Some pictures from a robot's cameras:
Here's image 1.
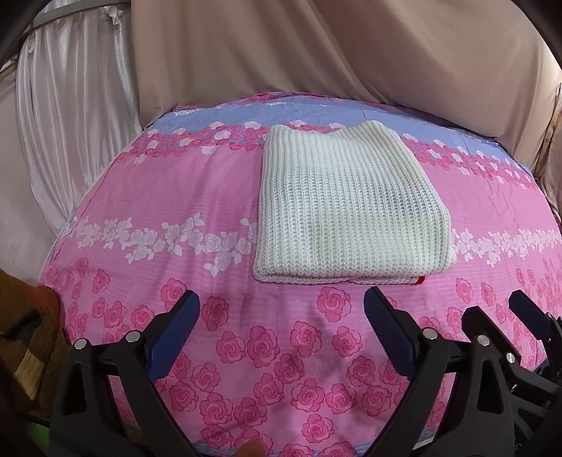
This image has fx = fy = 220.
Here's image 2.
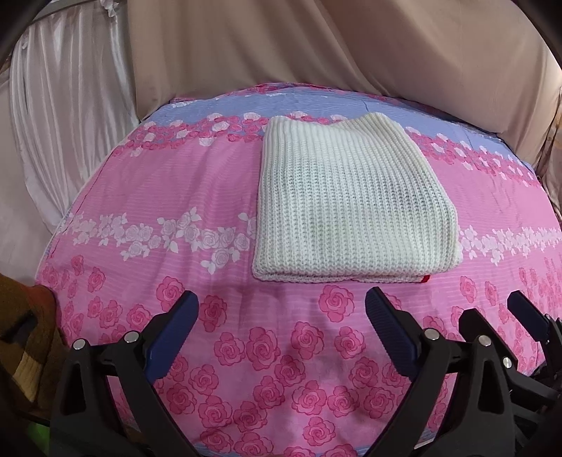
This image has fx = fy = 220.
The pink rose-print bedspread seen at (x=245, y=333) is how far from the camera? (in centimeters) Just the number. 17.8
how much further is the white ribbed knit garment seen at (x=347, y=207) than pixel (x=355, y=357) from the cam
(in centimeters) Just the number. 3.6
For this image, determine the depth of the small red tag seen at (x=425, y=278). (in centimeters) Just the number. 18.7
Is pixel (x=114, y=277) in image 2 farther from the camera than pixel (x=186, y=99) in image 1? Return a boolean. False
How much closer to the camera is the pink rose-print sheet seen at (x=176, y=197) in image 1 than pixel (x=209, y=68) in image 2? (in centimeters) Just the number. 17.0
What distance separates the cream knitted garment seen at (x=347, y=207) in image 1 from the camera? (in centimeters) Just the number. 20.9
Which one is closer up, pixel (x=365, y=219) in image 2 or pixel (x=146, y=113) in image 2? pixel (x=365, y=219) in image 2
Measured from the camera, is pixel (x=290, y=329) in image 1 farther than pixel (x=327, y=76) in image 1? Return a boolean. False
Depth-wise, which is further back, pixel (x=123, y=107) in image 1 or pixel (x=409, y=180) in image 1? pixel (x=123, y=107) in image 1
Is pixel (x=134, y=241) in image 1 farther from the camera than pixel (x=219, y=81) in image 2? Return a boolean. False
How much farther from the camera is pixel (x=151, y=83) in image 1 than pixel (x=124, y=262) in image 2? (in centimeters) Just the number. 19.4
